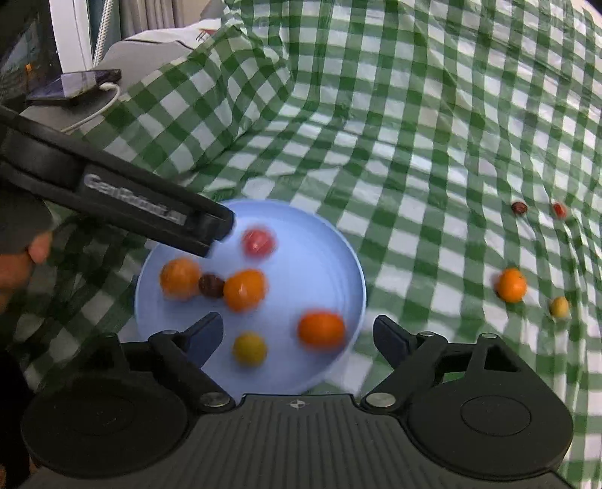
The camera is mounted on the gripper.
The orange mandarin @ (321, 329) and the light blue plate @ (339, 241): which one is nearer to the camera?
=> The orange mandarin
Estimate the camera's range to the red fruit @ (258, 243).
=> Around 10.3 inches
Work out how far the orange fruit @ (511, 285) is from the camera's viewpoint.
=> Around 9.5 inches
